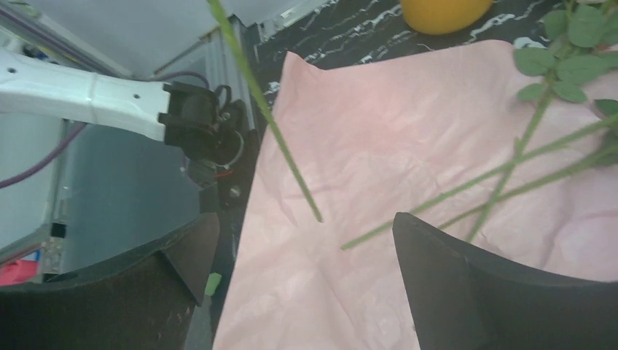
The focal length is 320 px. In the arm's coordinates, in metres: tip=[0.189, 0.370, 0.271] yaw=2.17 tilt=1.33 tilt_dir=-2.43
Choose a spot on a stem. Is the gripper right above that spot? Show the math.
Stem: at (601, 124)
Where the gripper would land: (403, 277)
Offset right in the image ≈ 0.210 m
Offset up in the image ≈ 0.123 m
Image right, in the arm's axes = (cos(yaw), sin(yaw)) = (cos(2.17), sin(2.17)) = (-0.564, 0.826)
Image up, in the arm's axes = (-sin(yaw), cos(yaw)) = (-0.826, -0.564)
Move = offset right × image right + offset up × image up = 0.210 × (-0.564, 0.826) + 0.123 × (-0.826, -0.564) = (-0.220, 0.104) m
New position = tip + move = (0.189, 0.370) + (-0.220, 0.104) = (-0.031, 0.474) m
Distance to move = √((-0.220)² + 0.104²) = 0.243 m
Lined up (within 0.02 m)? 0.243 ≥ 0.02, so no
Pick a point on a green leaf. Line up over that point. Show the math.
Green leaf: at (535, 60)
Where the gripper would land: (403, 277)
Offset right in the image ≈ 0.182 m
Offset up in the image ≈ 0.218 m
Image right, in the arm's axes = (cos(yaw), sin(yaw)) = (cos(2.17), sin(2.17)) = (-0.564, 0.826)
Image up, in the arm's axes = (-sin(yaw), cos(yaw)) = (-0.826, -0.564)
Move = offset right × image right + offset up × image up = 0.182 × (-0.564, 0.826) + 0.218 × (-0.826, -0.564) = (-0.283, 0.027) m
New position = tip + move = (0.189, 0.370) + (-0.283, 0.027) = (-0.094, 0.397) m
Distance to move = √((-0.283)² + 0.027²) = 0.284 m
Lined up already (within 0.02 m)? 0.284 ≥ 0.02, so no
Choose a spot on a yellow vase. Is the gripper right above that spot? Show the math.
Yellow vase: at (434, 16)
Where the gripper would land: (403, 277)
Offset right in the image ≈ 0.093 m
Offset up in the image ≈ 0.308 m
Image right, in the arm's axes = (cos(yaw), sin(yaw)) = (cos(2.17), sin(2.17)) = (-0.564, 0.826)
Image up, in the arm's axes = (-sin(yaw), cos(yaw)) = (-0.826, -0.564)
Move = offset right × image right + offset up × image up = 0.093 × (-0.564, 0.826) + 0.308 × (-0.826, -0.564) = (-0.307, -0.097) m
New position = tip + move = (0.189, 0.370) + (-0.307, -0.097) = (-0.118, 0.273) m
Distance to move = √((-0.307)² + (-0.097)²) = 0.322 m
Lined up (within 0.02 m)? 0.322 ≥ 0.02, so no
